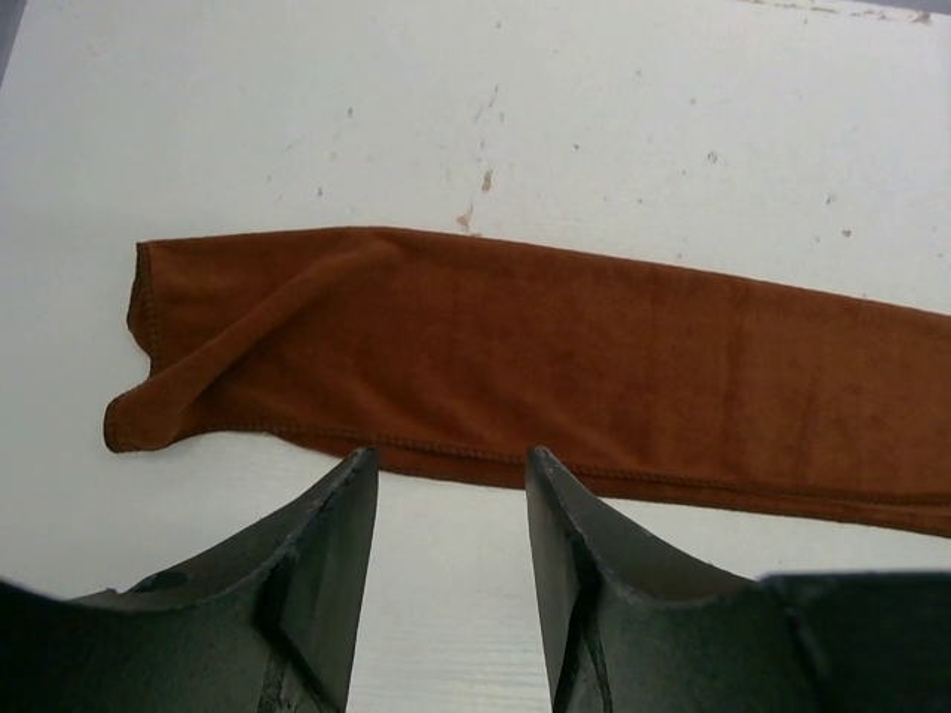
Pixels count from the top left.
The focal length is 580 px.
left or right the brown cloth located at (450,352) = left
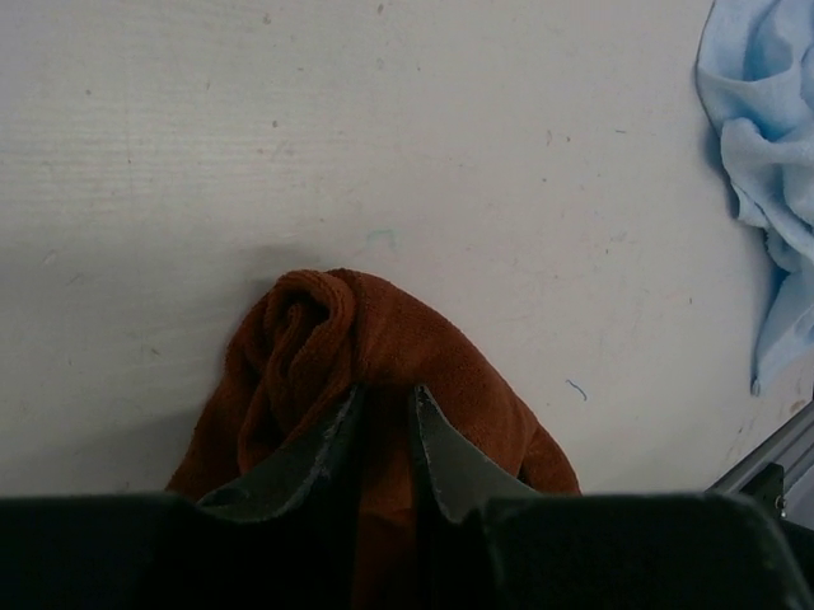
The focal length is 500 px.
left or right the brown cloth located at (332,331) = left
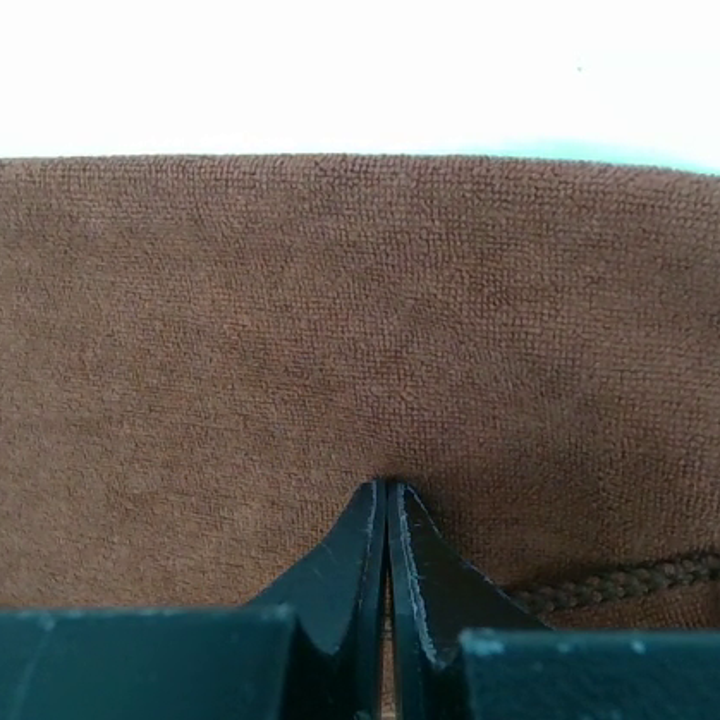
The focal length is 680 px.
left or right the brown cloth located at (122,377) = left
